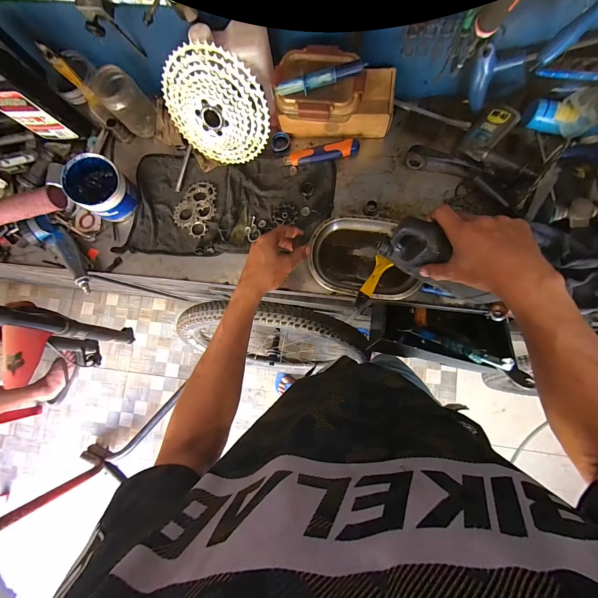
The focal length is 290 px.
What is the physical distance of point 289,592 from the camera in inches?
6.17

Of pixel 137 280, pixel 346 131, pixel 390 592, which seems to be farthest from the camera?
pixel 137 280

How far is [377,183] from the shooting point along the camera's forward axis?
0.588m

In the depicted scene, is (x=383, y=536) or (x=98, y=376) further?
(x=98, y=376)

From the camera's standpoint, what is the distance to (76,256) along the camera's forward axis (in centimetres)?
57.6

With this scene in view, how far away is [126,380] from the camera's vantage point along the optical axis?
1427mm

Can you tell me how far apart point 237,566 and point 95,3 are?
69.5 centimetres

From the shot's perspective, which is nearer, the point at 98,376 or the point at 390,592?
the point at 390,592

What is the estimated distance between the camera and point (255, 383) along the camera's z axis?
4.544 ft

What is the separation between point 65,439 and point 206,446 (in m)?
1.547

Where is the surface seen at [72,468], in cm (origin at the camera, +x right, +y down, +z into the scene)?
(-108.7, 81.2, 138.1)

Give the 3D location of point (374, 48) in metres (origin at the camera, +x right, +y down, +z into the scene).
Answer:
(0.129, -0.429, 0.492)

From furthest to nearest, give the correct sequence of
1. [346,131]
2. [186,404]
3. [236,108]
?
1. [346,131]
2. [236,108]
3. [186,404]

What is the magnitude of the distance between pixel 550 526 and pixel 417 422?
0.484ft

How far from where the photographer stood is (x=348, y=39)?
484 mm

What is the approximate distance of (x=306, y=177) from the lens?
595 mm

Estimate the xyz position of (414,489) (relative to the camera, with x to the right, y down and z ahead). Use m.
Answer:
(0.084, 0.138, 0.209)

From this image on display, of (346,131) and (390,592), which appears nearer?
(390,592)

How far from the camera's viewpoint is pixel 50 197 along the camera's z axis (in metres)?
0.364

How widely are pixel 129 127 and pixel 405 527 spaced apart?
786 millimetres

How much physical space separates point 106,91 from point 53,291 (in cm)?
150.6

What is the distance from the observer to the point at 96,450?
131.5 cm

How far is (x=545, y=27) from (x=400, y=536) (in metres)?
0.685
